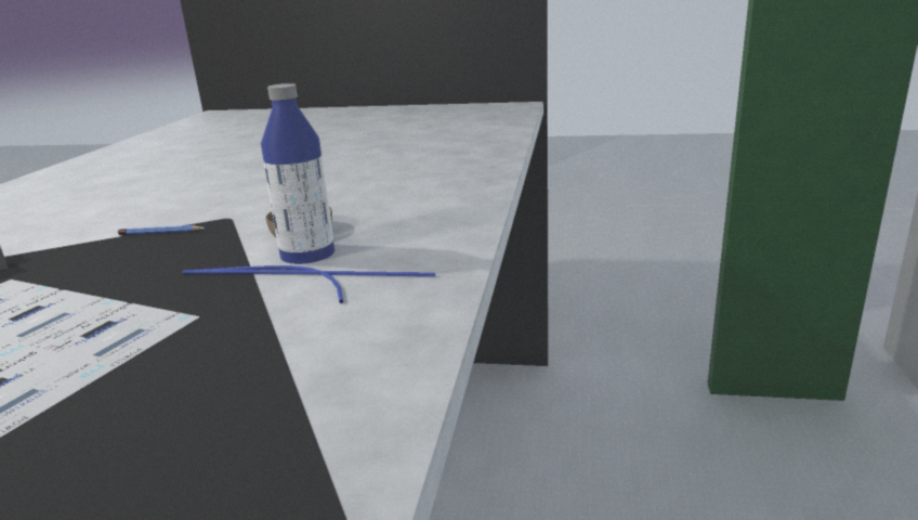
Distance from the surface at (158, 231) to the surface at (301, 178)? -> 11.3 in.
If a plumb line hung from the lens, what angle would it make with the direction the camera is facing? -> 67 degrees.
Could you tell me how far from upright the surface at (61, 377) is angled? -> 90 degrees.
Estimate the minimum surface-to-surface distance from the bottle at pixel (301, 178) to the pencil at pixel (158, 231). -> 6.3 in.
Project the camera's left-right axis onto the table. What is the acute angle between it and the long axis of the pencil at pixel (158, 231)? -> 0 degrees.
